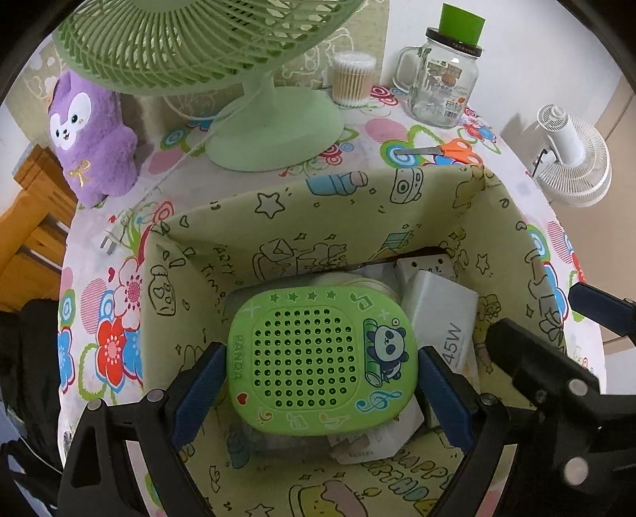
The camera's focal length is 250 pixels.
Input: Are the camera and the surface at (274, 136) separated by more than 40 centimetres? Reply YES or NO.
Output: NO
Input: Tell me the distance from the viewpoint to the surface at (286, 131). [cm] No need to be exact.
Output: 23
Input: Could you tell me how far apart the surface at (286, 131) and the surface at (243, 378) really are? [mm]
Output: 247
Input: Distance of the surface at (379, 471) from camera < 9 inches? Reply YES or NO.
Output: YES
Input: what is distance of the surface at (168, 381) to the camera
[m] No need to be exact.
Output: 0.08
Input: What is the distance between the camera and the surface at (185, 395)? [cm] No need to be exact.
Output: 7
